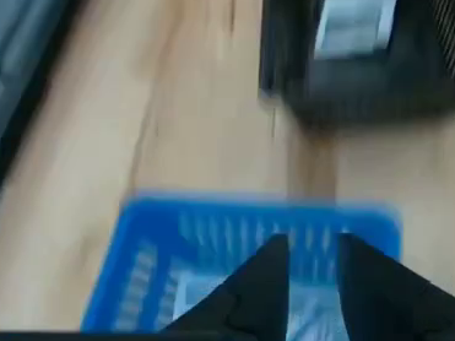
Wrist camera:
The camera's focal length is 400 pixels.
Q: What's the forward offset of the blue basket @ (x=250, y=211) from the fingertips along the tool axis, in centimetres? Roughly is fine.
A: 5
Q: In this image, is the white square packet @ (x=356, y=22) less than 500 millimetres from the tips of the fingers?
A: yes
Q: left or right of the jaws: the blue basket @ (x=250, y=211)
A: left
